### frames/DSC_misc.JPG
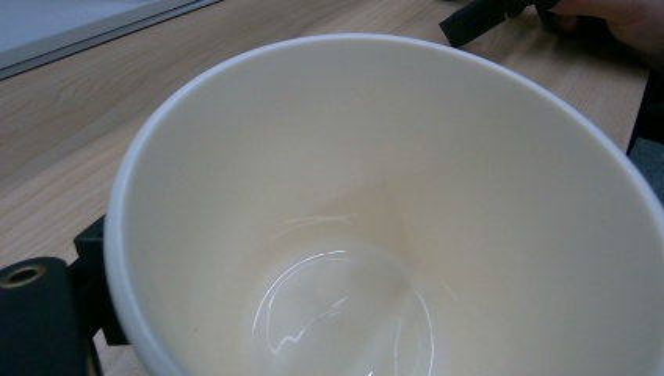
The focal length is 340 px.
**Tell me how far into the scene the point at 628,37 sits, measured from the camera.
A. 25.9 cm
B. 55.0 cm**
A

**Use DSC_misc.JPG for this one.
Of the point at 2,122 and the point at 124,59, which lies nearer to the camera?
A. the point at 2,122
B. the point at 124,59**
A

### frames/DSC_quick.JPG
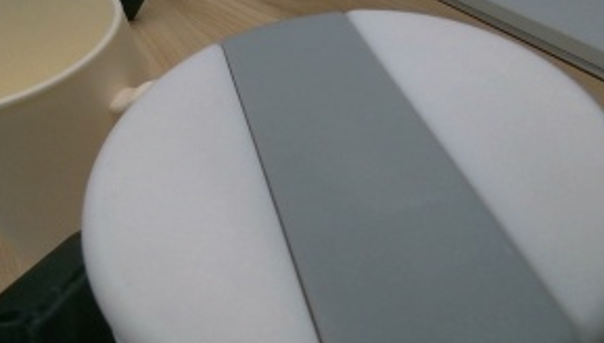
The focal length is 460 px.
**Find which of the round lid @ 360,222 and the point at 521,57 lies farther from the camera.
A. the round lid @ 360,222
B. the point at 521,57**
B

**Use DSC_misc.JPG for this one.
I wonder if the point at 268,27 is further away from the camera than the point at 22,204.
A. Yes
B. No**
A

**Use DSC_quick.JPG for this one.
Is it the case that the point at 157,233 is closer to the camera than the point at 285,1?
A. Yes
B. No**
A

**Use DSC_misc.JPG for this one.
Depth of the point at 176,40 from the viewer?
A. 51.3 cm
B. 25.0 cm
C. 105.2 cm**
B

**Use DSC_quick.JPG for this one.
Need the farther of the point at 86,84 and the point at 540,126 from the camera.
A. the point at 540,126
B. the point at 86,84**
B

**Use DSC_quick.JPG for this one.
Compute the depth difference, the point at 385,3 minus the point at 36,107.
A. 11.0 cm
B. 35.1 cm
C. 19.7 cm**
C

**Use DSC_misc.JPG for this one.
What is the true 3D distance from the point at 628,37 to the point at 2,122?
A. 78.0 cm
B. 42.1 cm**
B

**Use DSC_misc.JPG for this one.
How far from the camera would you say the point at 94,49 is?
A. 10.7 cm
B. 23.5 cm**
B

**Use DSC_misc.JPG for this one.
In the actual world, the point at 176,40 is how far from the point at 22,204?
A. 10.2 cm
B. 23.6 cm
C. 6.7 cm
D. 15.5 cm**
D

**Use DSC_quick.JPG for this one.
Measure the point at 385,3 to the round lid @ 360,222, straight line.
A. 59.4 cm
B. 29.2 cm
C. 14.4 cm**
B

